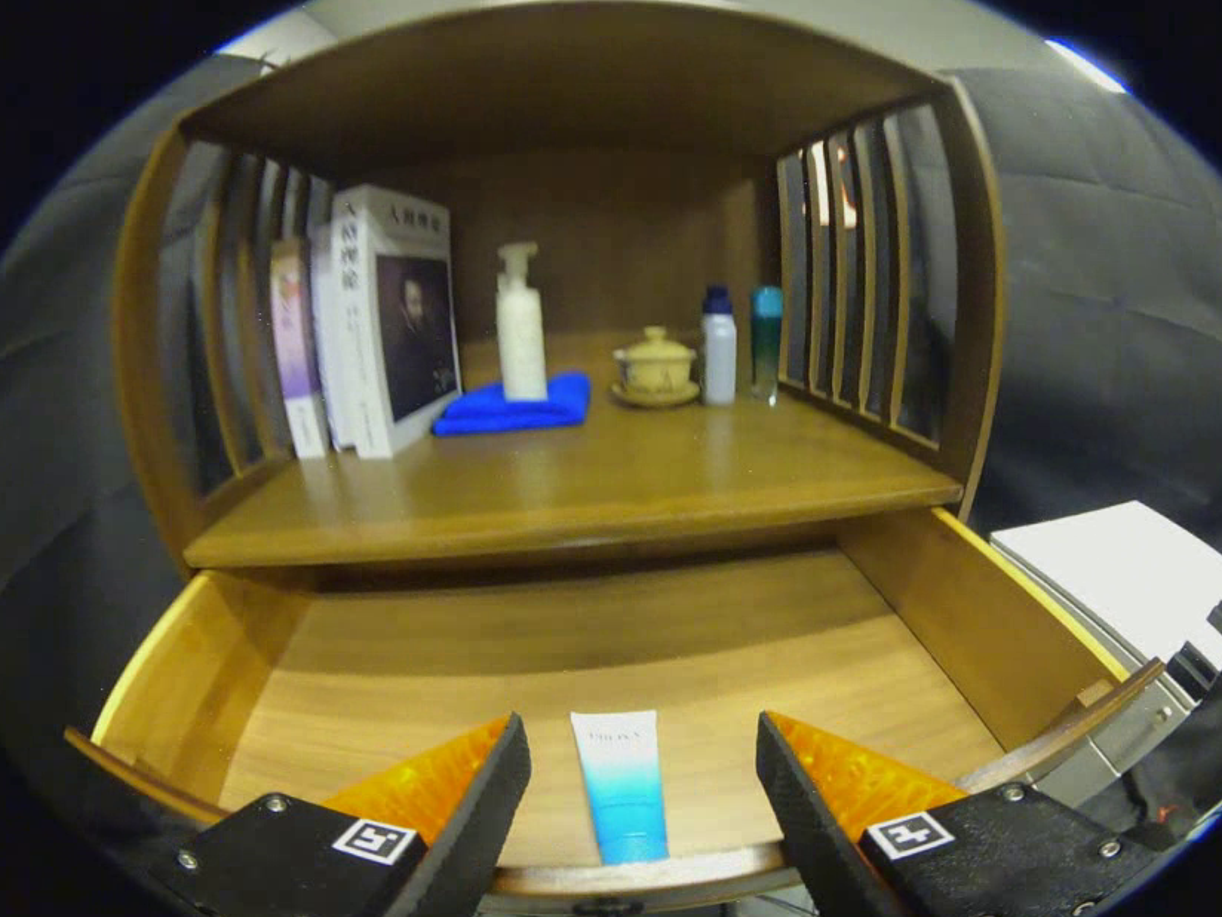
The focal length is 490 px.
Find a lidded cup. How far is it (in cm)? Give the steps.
Position in the image: (656, 364)
Edge pixels: (617, 367), (693, 367)
Span in pixels = 693 - 617 = 76 px
True span ≈ 7.3 cm
Distance = focal length * true span / span in pixels = 490 * 7.3 / 76 = 47.1 cm
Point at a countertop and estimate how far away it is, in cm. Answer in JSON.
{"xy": [595, 491], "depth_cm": 29.0}
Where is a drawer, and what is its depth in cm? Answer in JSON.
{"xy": [981, 619], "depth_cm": 24.3}
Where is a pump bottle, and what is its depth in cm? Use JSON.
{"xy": [521, 325], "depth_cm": 41.3}
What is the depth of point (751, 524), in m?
0.27
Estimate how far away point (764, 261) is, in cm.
51.0
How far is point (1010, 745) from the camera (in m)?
0.20
